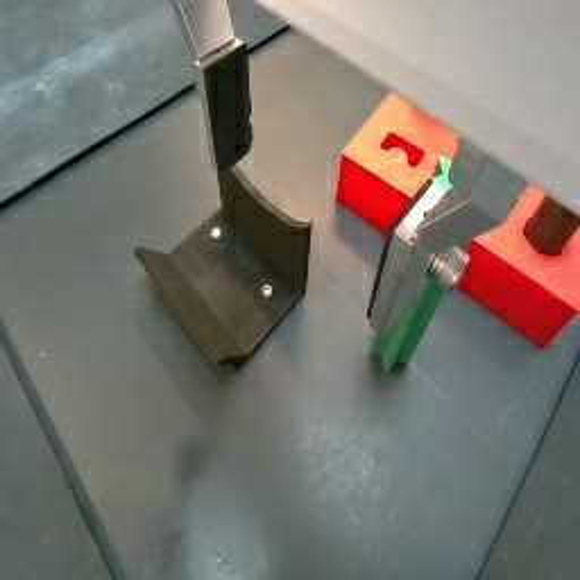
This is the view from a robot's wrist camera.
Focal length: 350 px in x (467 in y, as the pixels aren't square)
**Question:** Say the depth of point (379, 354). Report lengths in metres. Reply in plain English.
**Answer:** The camera sees point (379, 354) at a depth of 0.315 m.

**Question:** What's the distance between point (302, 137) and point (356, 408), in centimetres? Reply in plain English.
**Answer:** Going straight from point (302, 137) to point (356, 408) covers 27.1 cm.

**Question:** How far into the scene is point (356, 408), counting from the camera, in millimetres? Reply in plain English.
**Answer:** Along the camera's viewing axis, point (356, 408) is 297 mm out.

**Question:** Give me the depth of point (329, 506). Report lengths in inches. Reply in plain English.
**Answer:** The depth of point (329, 506) is 10.4 in.

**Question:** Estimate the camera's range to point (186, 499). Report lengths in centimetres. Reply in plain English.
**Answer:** From the viewpoint of this photo, point (186, 499) is 26.5 cm away.

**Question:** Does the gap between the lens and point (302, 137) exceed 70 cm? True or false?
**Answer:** false

